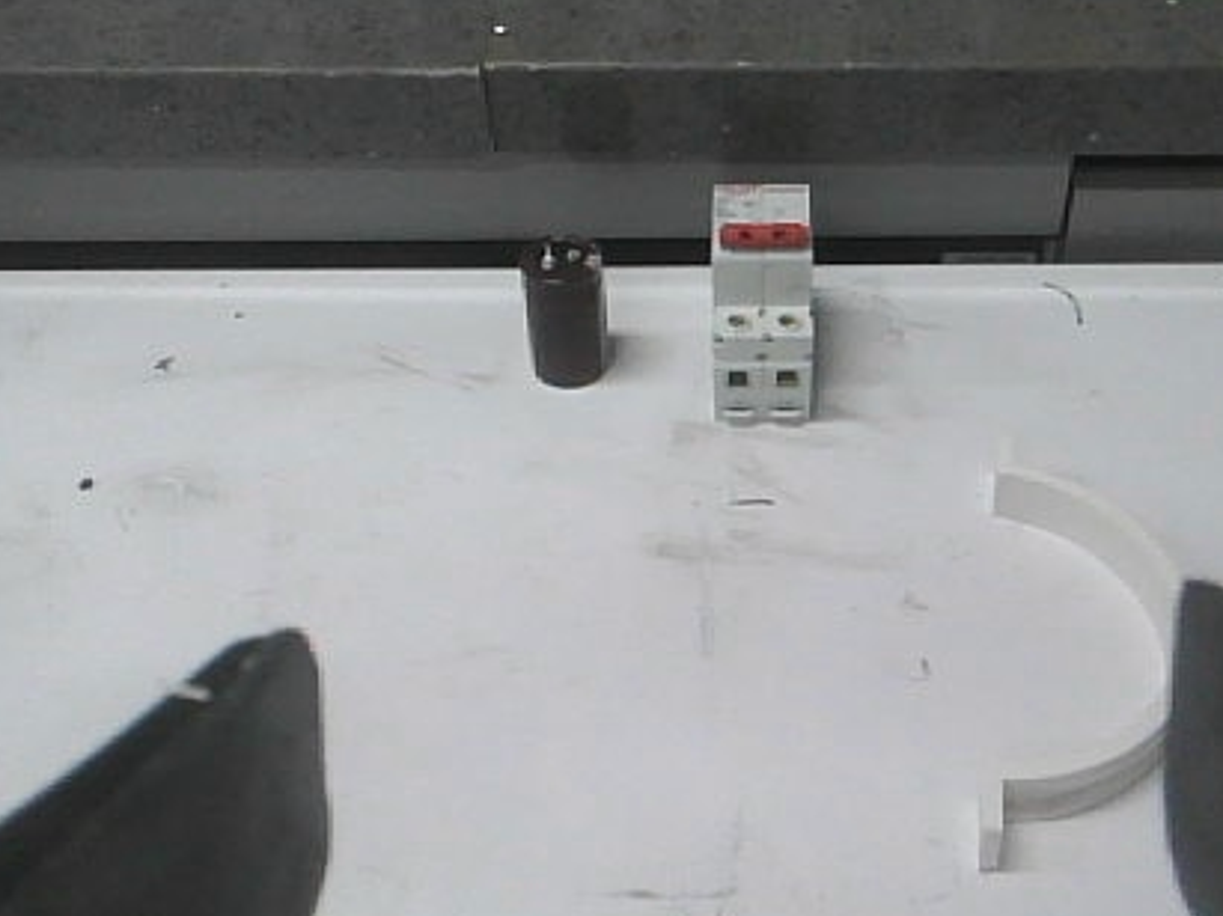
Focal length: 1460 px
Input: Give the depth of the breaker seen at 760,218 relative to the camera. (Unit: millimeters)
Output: 510 mm
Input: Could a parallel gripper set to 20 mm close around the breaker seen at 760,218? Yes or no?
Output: No
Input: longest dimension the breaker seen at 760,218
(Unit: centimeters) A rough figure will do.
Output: 8 cm
